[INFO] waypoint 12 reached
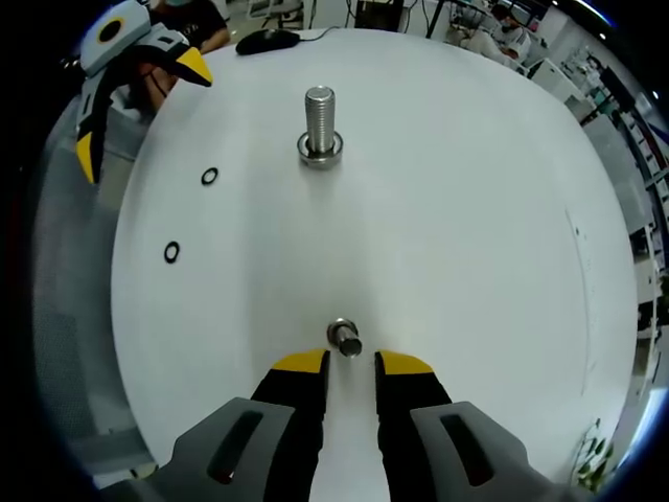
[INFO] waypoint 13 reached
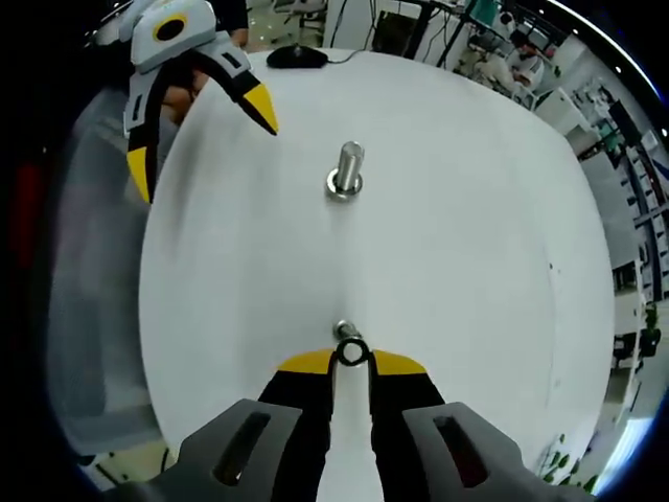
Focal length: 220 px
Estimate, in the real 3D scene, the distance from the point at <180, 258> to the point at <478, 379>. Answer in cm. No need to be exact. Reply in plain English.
That's roughly 35 cm.
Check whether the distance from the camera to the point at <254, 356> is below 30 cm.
Yes.
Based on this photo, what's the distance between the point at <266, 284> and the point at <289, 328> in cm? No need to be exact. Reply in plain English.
4 cm
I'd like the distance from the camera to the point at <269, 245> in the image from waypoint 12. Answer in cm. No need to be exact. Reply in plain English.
Approximately 15 cm.
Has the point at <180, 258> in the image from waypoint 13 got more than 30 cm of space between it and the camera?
No.
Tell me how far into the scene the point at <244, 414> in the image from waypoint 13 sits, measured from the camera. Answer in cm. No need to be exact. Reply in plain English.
Depth: 5 cm.
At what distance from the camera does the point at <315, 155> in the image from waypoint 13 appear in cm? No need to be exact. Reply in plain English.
It's 23 cm away.
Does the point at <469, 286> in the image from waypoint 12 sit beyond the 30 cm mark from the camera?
No.
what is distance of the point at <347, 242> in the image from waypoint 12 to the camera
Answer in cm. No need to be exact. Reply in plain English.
Depth: 15 cm.
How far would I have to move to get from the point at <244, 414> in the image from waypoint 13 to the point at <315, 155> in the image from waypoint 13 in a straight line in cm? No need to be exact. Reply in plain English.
About 24 cm apart.
